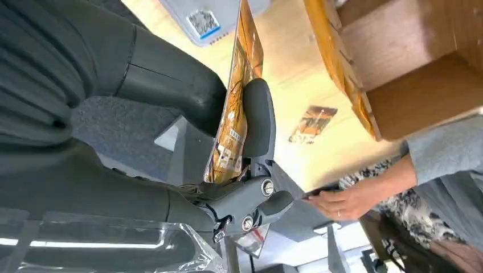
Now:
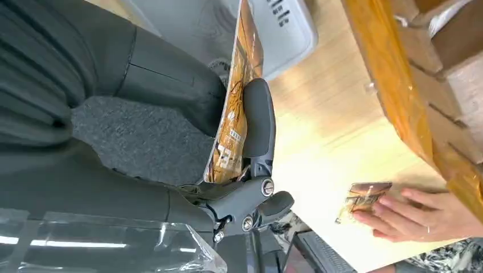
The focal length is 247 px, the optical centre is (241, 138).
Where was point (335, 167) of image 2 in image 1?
[287, 102]
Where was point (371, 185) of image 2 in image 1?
[314, 118]
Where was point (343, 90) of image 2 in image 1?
[293, 39]
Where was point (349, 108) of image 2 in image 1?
[297, 54]
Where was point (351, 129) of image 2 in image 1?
[298, 71]
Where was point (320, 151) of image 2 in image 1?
[275, 89]
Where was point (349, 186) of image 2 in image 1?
[297, 118]
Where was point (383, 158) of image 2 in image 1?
[323, 96]
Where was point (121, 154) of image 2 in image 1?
[84, 100]
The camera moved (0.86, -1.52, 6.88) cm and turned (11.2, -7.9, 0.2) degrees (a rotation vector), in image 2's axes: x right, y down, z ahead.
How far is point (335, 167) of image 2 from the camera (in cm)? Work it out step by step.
Match in image 1: (287, 102)
Lens distortion: small
With the camera's turn undone = (287, 102) rotated by (-11.2, 7.9, -0.2) degrees = (323, 150)
Shift in y = 150 - 167 = -17 px
Pixels from centre = 150 - 138 = 12 px
Depth = (focal length × move down - pixels from centre × move ahead) / shift = (247 × (-1.52) - 12 × 6.88) / (-17) = (-375.44 - 82.56) / (-17) = -458 / (-17) = 26.9 cm
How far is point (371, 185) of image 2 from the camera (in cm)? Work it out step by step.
Match in image 1: (314, 118)
Lens distortion: small
With the camera's turn undone = (314, 118) rotated by (-11.2, 7.9, -0.2) degrees = (353, 166)
Shift in y = 166 - 185 = -19 px
Pixels from centre = 166 - 138 = 28 px
Depth = (focal length × move down - pixels from centre × move ahead) / shift = (247 × (-1.52) - 28 × 6.88) / (-19) = (-375.44 - 192.64) / (-19) = -568.08 / (-19) = 29.9 cm
